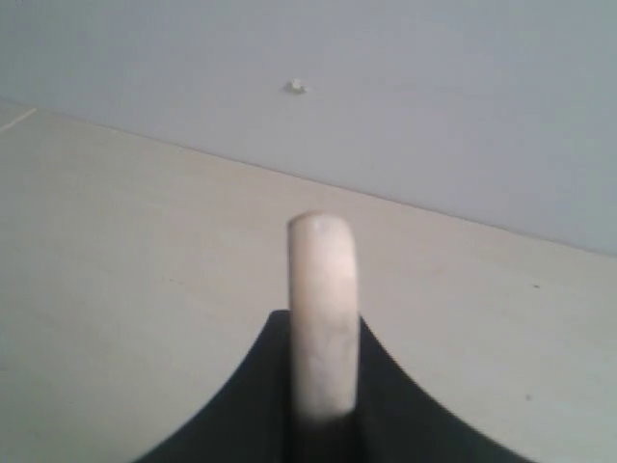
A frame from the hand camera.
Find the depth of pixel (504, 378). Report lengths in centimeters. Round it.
37cm.
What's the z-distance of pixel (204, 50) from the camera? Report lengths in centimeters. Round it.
52cm.
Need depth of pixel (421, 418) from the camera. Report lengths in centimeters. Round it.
7cm.
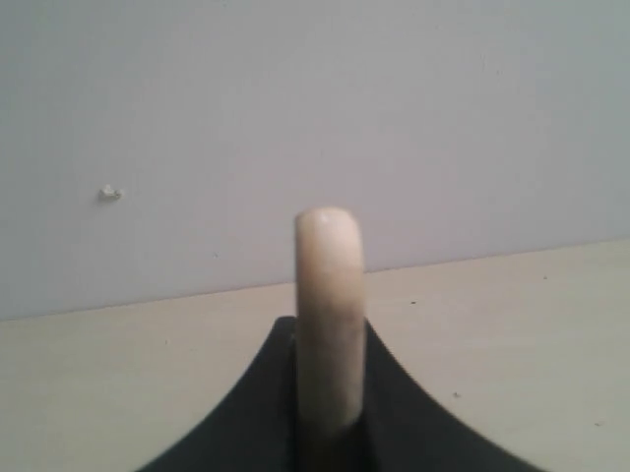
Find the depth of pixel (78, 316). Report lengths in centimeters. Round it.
52cm.
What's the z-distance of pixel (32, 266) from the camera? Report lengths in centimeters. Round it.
51cm.
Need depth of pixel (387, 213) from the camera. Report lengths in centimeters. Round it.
46cm.
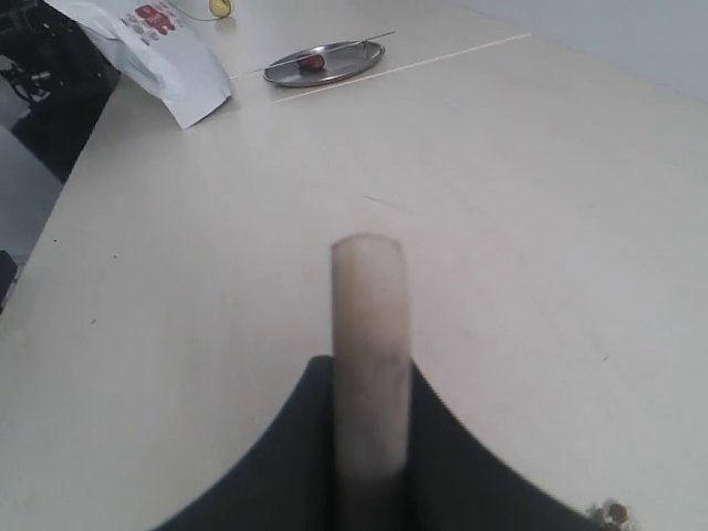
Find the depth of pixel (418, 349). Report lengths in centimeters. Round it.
36cm.
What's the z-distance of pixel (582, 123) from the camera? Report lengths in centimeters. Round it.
57cm.
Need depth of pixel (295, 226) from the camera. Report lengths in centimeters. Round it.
51cm.
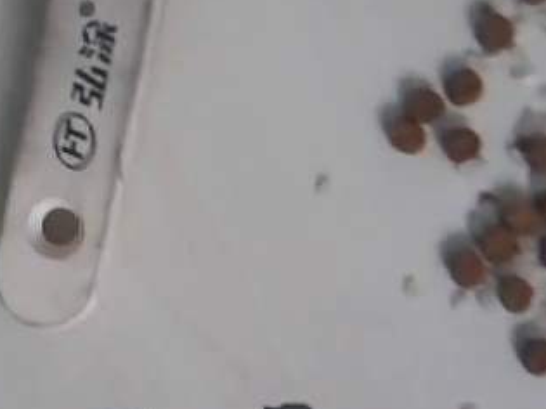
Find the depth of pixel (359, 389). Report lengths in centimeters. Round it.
19cm.
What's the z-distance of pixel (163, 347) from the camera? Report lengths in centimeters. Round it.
20cm.
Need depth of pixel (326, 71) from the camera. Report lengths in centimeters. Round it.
19cm.
